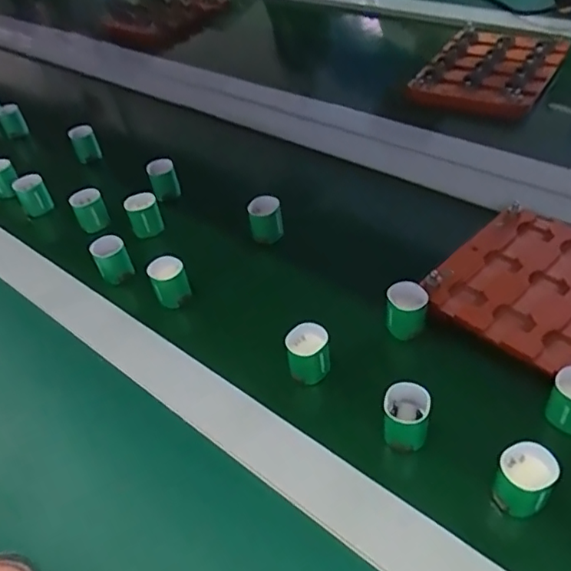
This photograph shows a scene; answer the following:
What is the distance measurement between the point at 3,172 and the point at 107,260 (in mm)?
221

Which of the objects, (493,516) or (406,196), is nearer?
(493,516)

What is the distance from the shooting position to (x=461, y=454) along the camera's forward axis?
0.393 metres

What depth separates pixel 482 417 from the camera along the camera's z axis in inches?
15.71

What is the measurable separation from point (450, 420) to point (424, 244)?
321 mm

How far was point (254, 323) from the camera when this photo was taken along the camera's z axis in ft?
1.738

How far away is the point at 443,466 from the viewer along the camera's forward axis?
0.395 metres

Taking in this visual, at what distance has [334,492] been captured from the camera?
1.144ft

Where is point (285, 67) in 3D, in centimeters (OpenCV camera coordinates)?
(0.1, -47.4, 122.1)

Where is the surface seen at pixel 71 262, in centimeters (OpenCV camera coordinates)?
(-23.8, -2.5, 62.5)

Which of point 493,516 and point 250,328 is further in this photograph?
point 250,328

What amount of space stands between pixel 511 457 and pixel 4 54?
1.103m

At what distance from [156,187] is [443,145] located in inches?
12.08

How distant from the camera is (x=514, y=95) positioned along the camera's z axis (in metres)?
0.637

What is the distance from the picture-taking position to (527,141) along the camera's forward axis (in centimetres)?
90.3

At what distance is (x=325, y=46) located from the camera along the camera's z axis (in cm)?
123.3

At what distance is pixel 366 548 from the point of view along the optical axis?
1.060 ft

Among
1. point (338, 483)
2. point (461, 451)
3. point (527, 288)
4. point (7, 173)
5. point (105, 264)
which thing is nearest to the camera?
point (338, 483)

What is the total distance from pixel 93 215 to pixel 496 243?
0.386 meters

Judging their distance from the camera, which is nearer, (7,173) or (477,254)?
(477,254)

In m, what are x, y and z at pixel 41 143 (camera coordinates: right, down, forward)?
(-0.324, -0.189, 0.745)

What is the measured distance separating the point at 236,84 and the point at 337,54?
64.2cm

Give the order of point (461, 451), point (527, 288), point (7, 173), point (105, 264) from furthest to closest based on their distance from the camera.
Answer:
point (7, 173)
point (105, 264)
point (527, 288)
point (461, 451)
